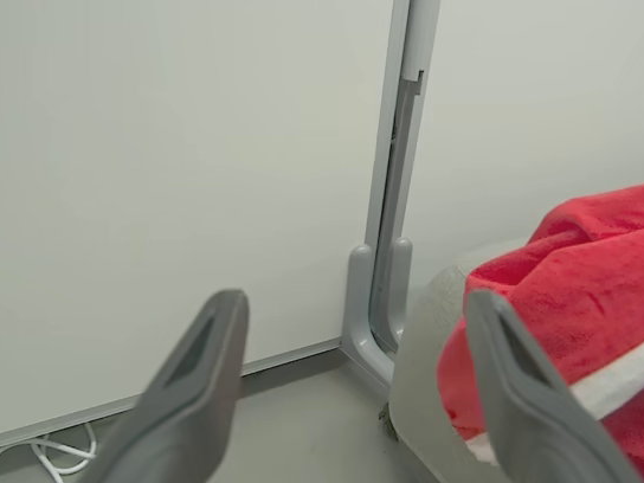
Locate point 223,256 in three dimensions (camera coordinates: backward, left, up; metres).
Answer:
(-0.769, 0.126, -0.020)

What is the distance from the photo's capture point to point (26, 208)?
2.065 ft

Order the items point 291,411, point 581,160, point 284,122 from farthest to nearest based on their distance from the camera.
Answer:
point 581,160, point 291,411, point 284,122

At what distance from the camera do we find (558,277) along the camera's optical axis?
194 mm

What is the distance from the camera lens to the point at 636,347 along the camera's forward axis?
0.577ft

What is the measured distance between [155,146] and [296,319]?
1.107 ft

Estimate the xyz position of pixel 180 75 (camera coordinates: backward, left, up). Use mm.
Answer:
(-655, 152, 182)

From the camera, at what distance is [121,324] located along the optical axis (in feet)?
2.410

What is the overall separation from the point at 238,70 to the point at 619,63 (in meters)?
0.718

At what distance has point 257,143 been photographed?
0.731 meters

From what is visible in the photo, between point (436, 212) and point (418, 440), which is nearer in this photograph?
point (418, 440)

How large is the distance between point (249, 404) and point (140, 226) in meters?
0.350

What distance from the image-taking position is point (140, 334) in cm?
75.4

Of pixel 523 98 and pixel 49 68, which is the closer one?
pixel 49 68

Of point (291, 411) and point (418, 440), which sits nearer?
point (418, 440)

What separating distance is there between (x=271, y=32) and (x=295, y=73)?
0.187ft

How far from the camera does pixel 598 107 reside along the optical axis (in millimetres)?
1025

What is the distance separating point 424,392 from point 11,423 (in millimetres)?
496

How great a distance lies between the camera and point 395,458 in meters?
0.806

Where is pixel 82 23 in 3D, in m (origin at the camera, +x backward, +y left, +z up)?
(-0.589, 0.231, 0.212)

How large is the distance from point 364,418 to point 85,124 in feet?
1.836

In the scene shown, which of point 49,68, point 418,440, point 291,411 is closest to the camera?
point 49,68

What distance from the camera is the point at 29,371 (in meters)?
0.699
